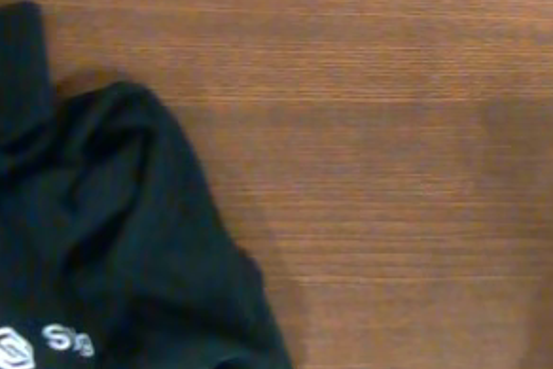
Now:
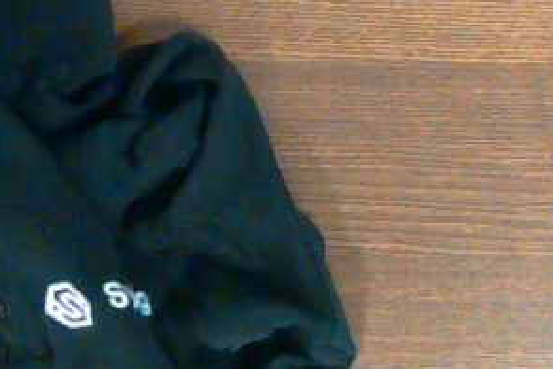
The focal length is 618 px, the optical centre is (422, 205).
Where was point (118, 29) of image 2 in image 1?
[56, 80]
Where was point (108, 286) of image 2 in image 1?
[49, 329]
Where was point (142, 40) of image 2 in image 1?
[80, 90]
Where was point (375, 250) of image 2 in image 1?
[314, 283]
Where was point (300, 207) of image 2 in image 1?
[238, 244]
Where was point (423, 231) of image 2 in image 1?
[358, 262]
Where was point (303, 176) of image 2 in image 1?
[241, 215]
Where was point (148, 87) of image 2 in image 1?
[86, 136]
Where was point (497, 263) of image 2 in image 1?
[429, 290]
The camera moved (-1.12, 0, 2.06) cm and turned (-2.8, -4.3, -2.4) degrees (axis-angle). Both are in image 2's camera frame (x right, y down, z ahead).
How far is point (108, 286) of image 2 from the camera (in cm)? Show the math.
In image 1: (49, 329)
Lens distortion: small
Without the rotation = (49, 329) rotated by (2.8, 4.3, 2.4) degrees = (108, 280)
Disparity in y = 280 - 286 = -6 px, too small to triangulate
Depth ≈ 25.8 cm
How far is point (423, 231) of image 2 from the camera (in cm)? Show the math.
In image 1: (358, 262)
Lens distortion: small
Without the rotation = (358, 262) rotated by (2.8, 4.3, 2.4) degrees = (403, 230)
Disparity in x = 403 - 423 = -20 px
Pixels from centre = 403 - 422 = -19 px
Depth = (focal length × move right - pixels from centre × move ahead) / disparity = (618 × (-1.12) - (-19) × 2.06) / (-20) = (-692.16 - (-39.14)) / (-20) = -653.02 / (-20) = 32.7 cm
